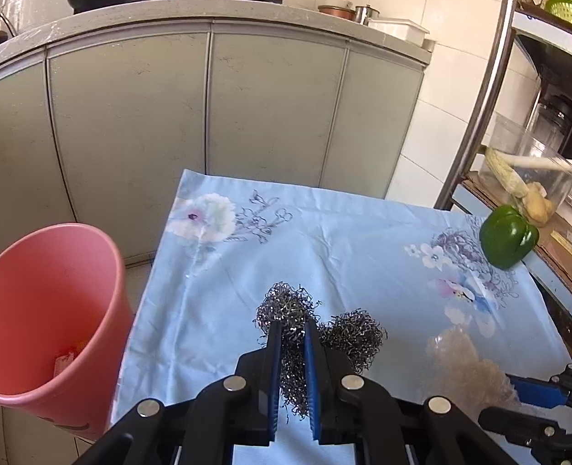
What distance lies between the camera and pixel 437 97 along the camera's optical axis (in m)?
0.841

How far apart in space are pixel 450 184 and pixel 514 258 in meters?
0.236

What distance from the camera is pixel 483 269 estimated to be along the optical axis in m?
0.317

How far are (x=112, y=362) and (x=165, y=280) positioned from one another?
0.292 ft

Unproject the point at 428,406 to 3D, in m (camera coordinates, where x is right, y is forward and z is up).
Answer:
(0.039, 0.059, -0.047)

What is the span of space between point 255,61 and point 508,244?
26.29 inches

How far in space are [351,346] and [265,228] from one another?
0.197 metres

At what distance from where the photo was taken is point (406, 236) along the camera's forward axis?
0.338 metres

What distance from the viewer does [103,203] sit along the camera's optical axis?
25.39 inches

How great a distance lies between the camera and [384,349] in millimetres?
213

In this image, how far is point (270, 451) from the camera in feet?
0.450

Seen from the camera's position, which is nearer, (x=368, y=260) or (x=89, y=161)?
(x=368, y=260)

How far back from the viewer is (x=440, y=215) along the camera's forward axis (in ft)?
1.245

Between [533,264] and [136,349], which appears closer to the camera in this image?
[136,349]

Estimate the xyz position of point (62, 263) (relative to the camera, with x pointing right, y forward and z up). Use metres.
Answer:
(-0.288, 0.276, -0.031)

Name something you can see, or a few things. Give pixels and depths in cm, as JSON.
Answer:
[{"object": "steel wool scourer", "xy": [291, 315], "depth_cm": 12.8}, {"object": "blue floral tablecloth", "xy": [342, 251], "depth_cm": 30.2}]

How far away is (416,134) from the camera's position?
0.972 metres
